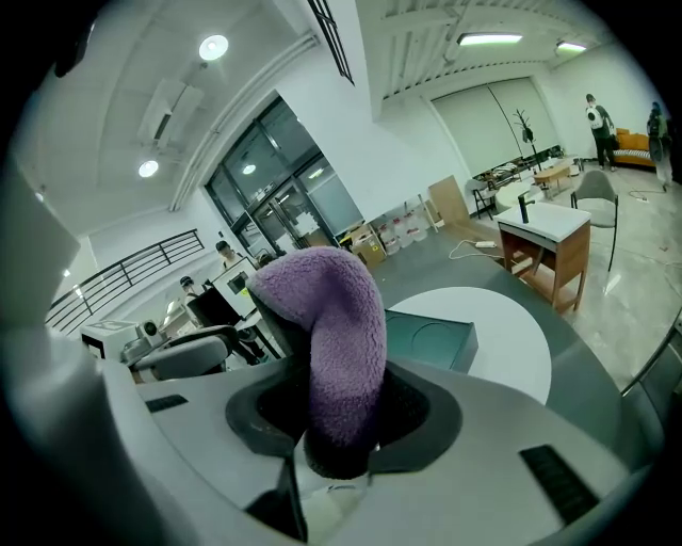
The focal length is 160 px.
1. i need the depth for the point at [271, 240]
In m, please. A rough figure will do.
4.2
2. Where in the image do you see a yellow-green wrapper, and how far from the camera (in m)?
Not in this picture
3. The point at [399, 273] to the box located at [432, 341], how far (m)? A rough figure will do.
2.0
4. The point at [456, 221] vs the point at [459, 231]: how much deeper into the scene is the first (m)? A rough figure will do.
0.6
